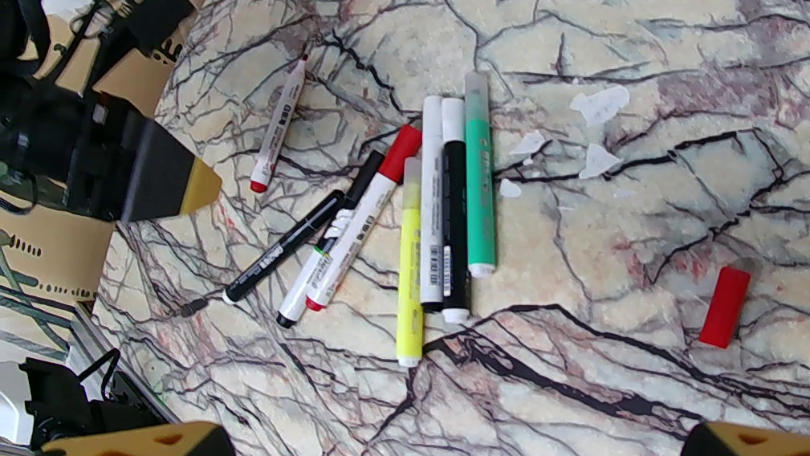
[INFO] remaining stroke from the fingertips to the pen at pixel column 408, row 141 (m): 0.269
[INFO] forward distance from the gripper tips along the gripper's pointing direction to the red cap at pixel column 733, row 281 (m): 0.117
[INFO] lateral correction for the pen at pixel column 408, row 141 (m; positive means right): -0.039
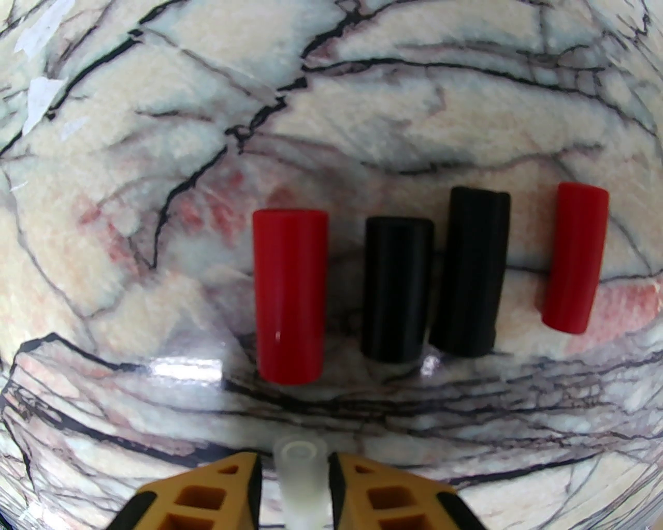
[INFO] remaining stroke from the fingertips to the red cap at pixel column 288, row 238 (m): 0.006
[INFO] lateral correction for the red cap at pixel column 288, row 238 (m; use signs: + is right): -0.004
